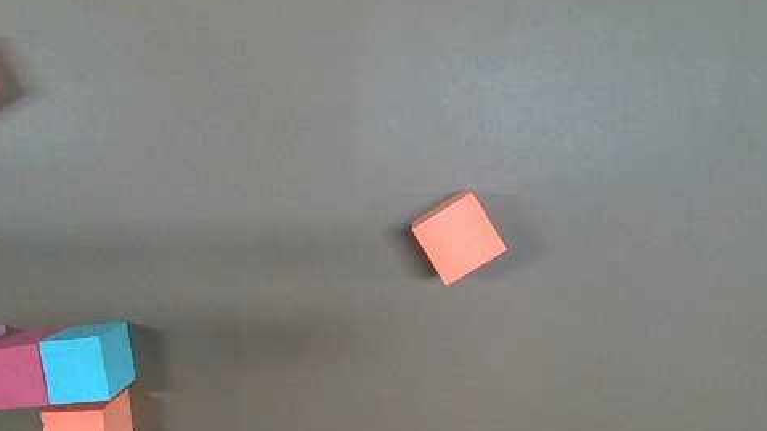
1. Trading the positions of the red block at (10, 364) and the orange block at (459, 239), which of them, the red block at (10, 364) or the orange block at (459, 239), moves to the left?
the orange block
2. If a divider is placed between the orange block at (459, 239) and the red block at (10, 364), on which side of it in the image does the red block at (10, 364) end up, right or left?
left
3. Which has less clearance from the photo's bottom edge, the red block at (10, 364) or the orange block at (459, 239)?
the red block
